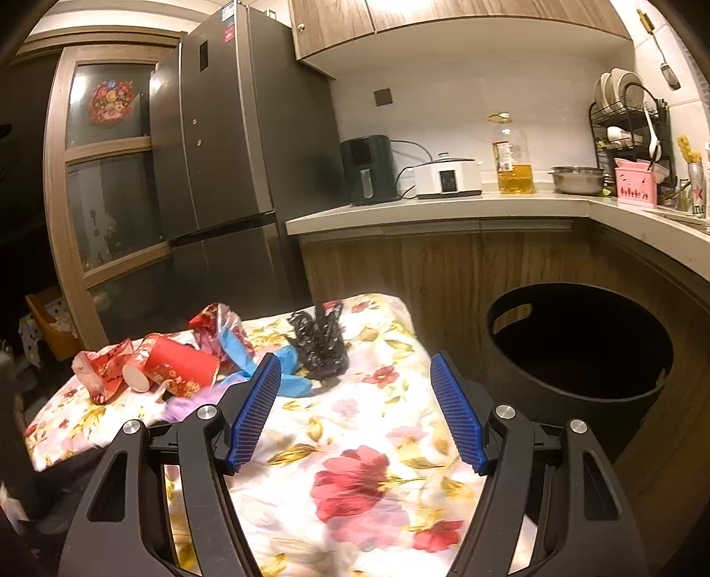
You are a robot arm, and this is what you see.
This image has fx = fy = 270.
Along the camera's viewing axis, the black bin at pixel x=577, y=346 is 276 millimetres out.
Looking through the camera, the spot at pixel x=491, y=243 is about 695 millimetres away.
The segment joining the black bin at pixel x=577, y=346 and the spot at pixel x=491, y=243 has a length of 477 millimetres.
